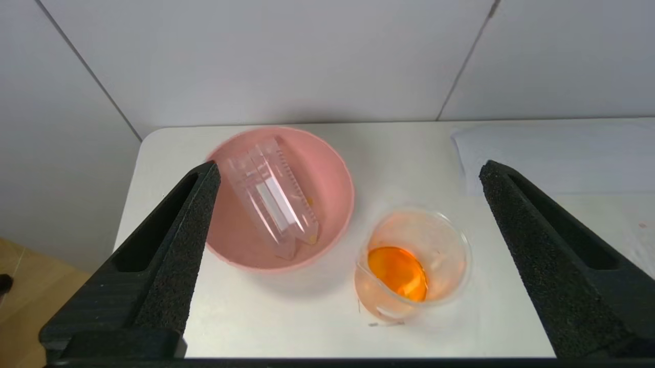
* **farther object (the surface at 575,319 | the surface at 498,280):** the surface at 498,280
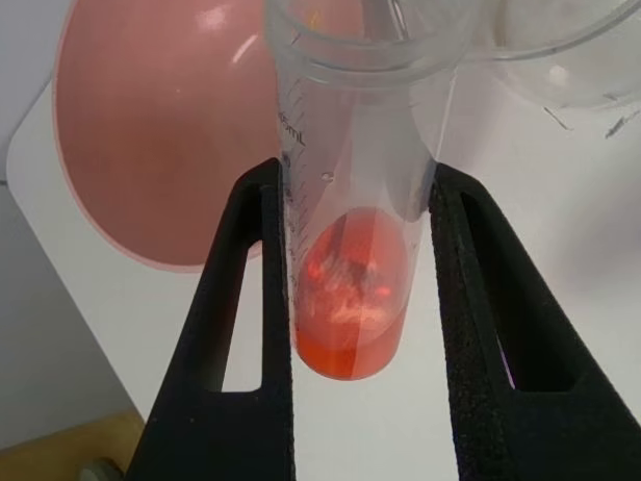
* **farther object (the surface at 262,447 | the surface at 418,357):** the surface at 418,357
